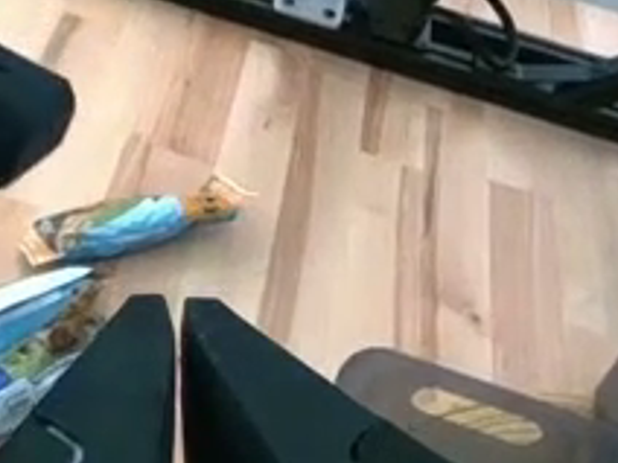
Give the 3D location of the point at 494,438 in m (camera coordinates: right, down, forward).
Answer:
(0.078, 0.091, 0.454)

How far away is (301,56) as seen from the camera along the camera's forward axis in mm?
686

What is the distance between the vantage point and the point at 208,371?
8.8 centimetres

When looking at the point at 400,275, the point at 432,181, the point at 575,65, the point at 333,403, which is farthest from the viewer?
the point at 575,65

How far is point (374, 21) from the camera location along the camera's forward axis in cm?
69.6

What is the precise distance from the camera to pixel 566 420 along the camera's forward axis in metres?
0.47

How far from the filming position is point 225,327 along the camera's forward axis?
0.323 feet

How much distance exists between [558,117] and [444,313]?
222 millimetres

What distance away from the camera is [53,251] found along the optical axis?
0.48m

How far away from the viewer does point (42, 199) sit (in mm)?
520

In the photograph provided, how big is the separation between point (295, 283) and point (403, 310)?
63 millimetres

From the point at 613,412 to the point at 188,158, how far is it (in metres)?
0.27

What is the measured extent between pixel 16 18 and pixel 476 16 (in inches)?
14.16

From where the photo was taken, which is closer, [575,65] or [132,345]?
[132,345]

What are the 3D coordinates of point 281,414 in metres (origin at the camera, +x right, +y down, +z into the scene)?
(-0.003, 0.015, 0.078)

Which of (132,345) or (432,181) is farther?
(432,181)

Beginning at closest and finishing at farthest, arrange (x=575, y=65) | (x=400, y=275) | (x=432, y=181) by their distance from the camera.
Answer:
(x=400, y=275) < (x=432, y=181) < (x=575, y=65)

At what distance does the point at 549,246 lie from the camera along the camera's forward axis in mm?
636

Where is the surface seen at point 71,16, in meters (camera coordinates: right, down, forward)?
(-0.165, -0.150, 0.636)

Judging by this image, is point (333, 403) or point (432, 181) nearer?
point (333, 403)

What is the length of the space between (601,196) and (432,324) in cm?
19.0

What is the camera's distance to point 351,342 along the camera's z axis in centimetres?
53.2

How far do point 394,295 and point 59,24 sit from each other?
0.28 metres
